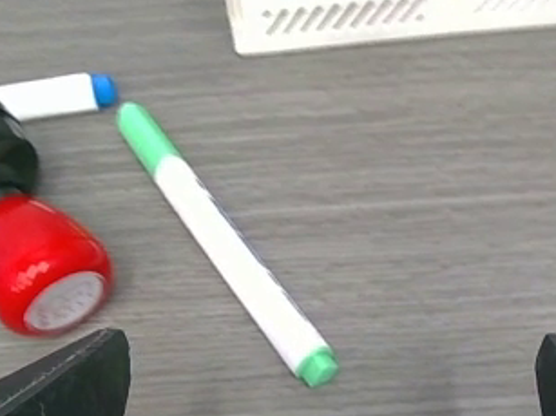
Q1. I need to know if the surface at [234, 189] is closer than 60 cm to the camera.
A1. Yes

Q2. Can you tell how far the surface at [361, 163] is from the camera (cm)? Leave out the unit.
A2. 25.1

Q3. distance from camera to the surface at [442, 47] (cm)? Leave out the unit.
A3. 28.0

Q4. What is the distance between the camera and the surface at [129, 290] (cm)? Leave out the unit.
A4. 22.9

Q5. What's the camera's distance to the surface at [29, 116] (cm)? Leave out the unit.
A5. 26.9

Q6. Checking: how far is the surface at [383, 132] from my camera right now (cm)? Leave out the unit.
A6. 25.8

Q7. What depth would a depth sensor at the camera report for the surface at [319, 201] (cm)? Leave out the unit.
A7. 24.3

